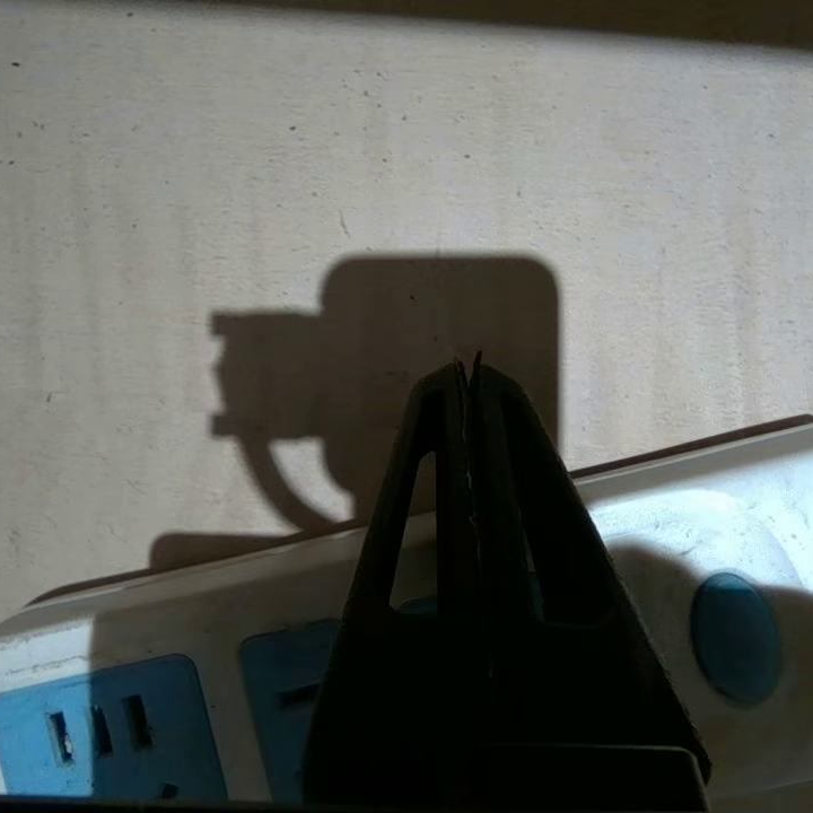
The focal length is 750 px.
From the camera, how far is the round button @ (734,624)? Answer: About 11.3 centimeters.
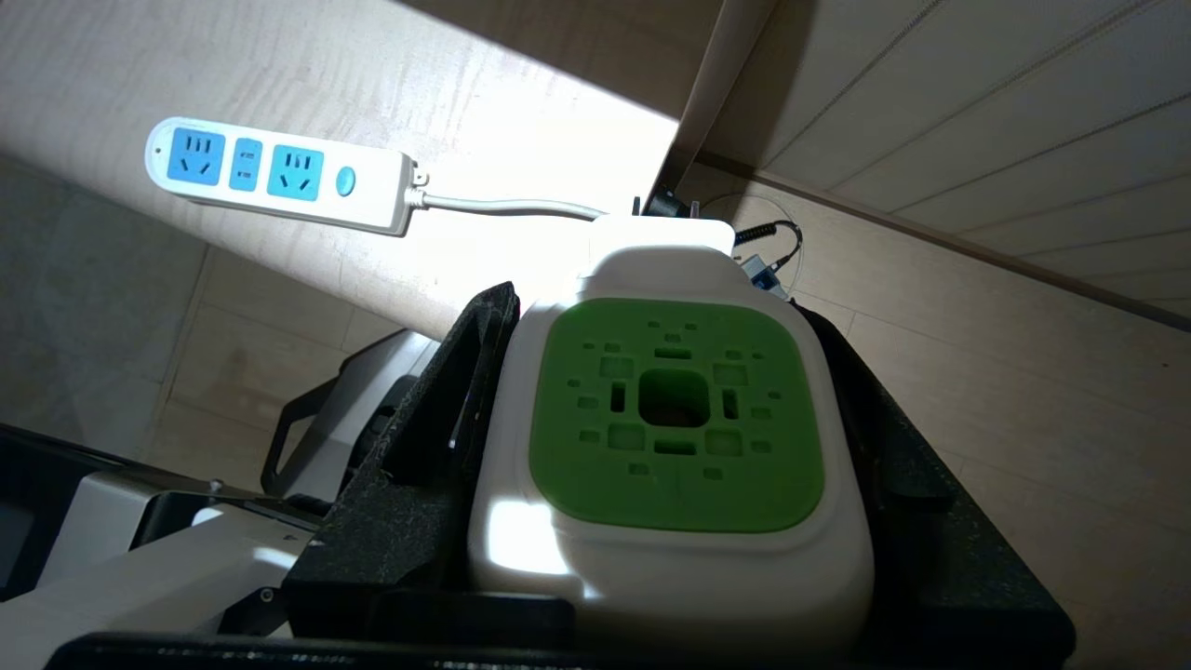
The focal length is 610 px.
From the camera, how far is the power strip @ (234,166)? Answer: About 39.6 centimeters.
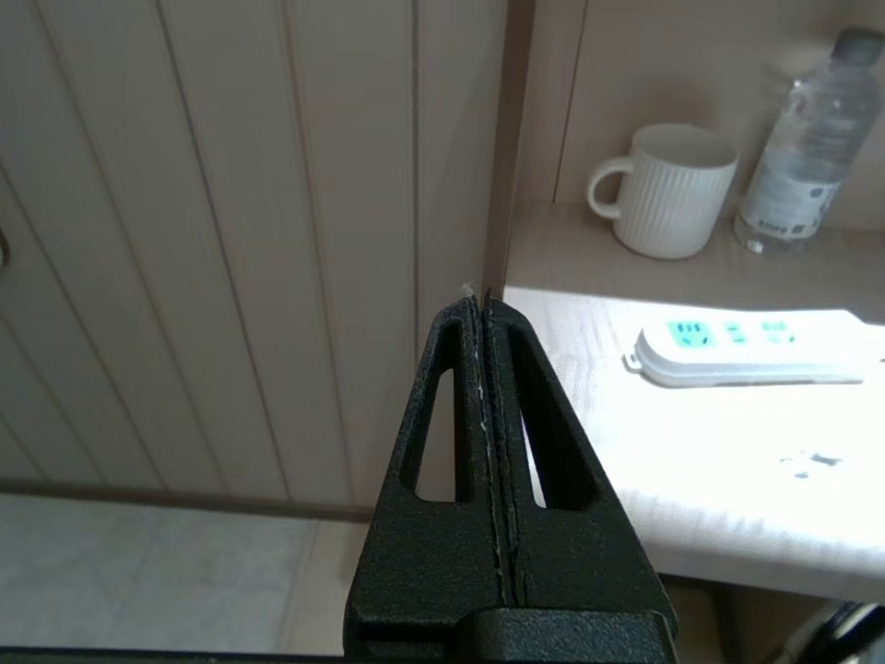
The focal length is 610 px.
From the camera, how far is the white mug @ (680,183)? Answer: About 49.3 centimeters.
